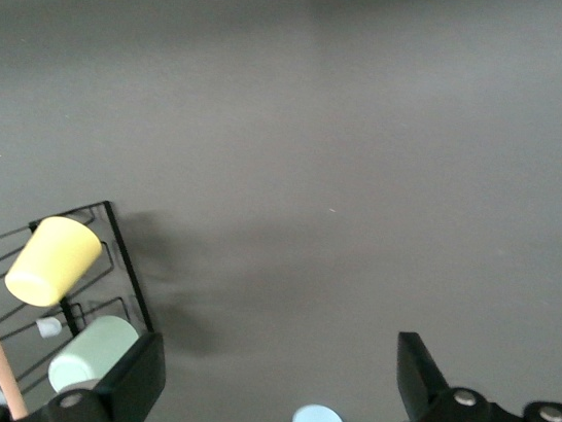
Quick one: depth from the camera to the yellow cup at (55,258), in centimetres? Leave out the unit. 44.7
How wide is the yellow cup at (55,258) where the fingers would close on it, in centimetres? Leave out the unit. 6.9
